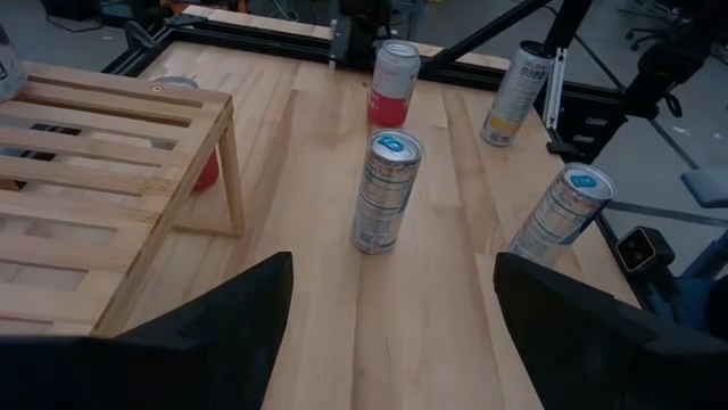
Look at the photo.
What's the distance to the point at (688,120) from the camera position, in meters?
About 3.057 meters
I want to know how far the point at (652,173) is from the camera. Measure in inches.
About 94.0 inches
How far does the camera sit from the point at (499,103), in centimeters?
About 58.4 centimeters
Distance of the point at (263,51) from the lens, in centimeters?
About 73.2 centimeters
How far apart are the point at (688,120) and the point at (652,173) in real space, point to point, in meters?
About 1.184 meters
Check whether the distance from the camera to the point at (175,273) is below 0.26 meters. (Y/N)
N
